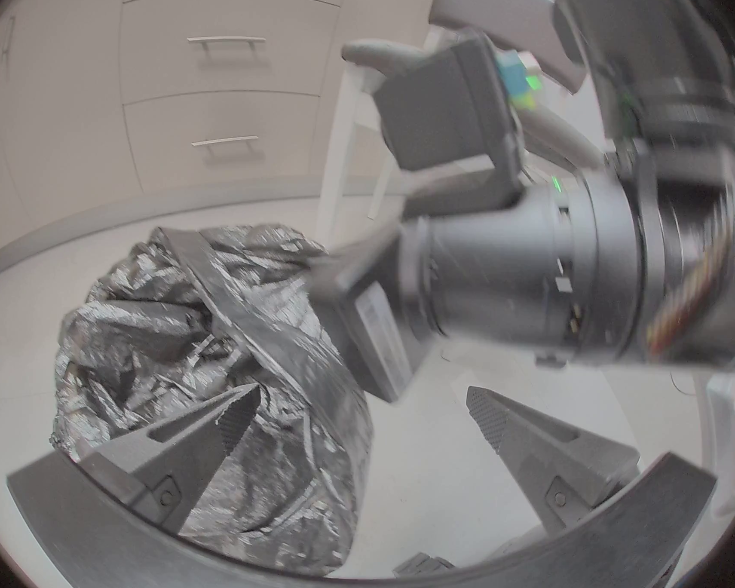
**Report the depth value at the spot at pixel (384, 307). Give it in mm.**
62

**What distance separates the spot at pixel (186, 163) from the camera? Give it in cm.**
37.8

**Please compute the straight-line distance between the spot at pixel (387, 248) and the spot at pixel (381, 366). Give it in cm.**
3.5

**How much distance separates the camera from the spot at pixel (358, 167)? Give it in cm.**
65.1

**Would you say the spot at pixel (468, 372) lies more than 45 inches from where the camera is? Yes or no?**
No.

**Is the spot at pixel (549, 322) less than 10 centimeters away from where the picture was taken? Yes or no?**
Yes.

